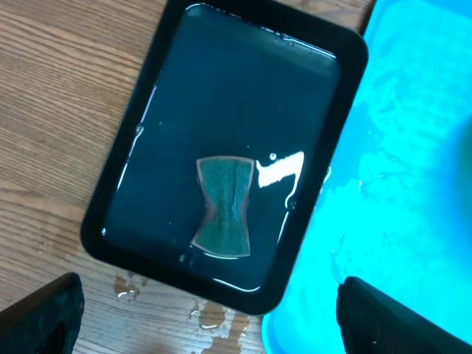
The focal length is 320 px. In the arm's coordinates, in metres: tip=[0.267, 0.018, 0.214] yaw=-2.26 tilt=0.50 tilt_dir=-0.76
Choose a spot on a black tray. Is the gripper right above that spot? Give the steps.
Black tray: at (122, 187)
Where the gripper would land: (201, 221)
Gap right in the picture ≈ -0.077 m
Gap up in the picture ≈ 0.032 m
Picture right, in the arm's axes = (cos(yaw), sin(yaw)) = (cos(-2.26), sin(-2.26)) = (-0.636, -0.772)
Picture up, in the arm's axes = (-sin(yaw), cos(yaw)) = (0.772, -0.636)
Move = gap right × picture right + gap up × picture up = -0.077 × (-0.636, -0.772) + 0.032 × (0.772, -0.636) = (0.074, 0.039) m
Target = tip + move = (0.267, 0.018) + (0.074, 0.039) = (0.341, 0.057) m
Distance to move = √(0.074² + 0.039²) = 0.084 m
Lined up (within 0.02 m)? 0.084 ≥ 0.02, so no
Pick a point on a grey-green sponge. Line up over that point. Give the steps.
Grey-green sponge: at (225, 206)
Where the gripper would land: (201, 221)
Gap right in the picture ≈ 0.022 m
Gap up in the picture ≈ 0.016 m
Picture right, in the arm's axes = (cos(yaw), sin(yaw)) = (cos(-2.26), sin(-2.26)) = (-0.636, -0.772)
Picture up, in the arm's axes = (-sin(yaw), cos(yaw)) = (0.772, -0.636)
Move = gap right × picture right + gap up × picture up = 0.022 × (-0.636, -0.772) + 0.016 × (0.772, -0.636) = (-0.002, -0.027) m
Target = tip + move = (0.267, 0.018) + (-0.002, -0.027) = (0.265, -0.009) m
Distance to move = √((-0.002)² + (-0.027)²) = 0.027 m
Lined up before moving (within 0.02 m)? 0.027 ≥ 0.02, so no
